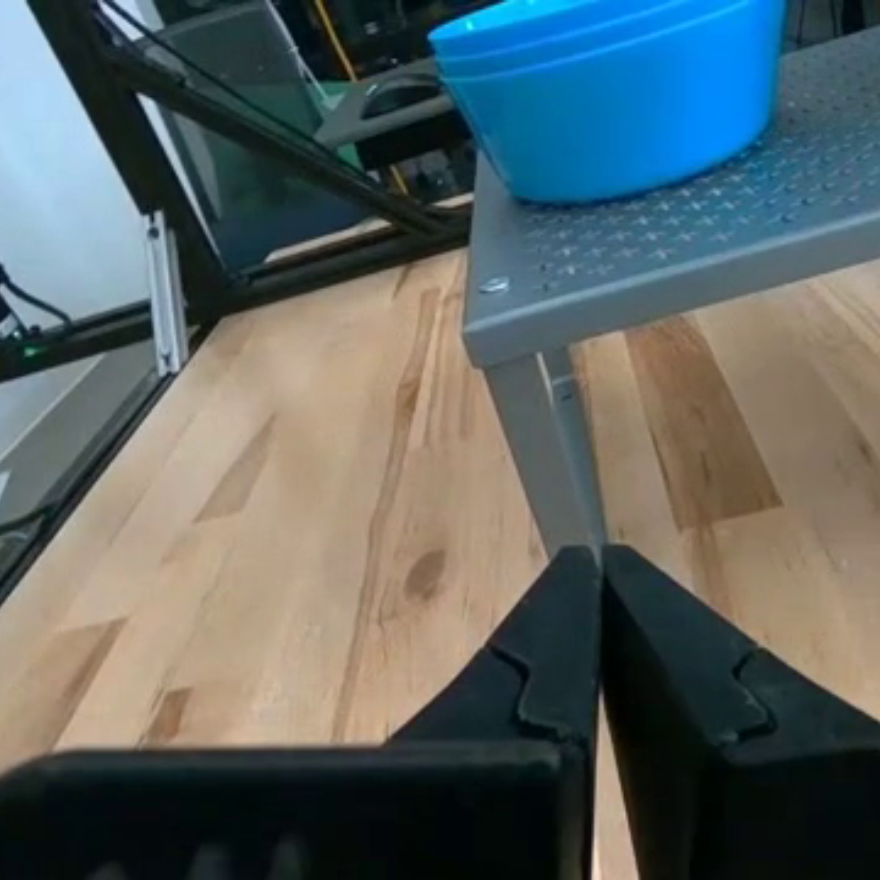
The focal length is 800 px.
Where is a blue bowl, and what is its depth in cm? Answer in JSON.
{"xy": [602, 123], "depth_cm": 23.4}
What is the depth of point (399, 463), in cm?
43.9
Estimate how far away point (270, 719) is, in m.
0.302
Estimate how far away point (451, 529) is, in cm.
37.4
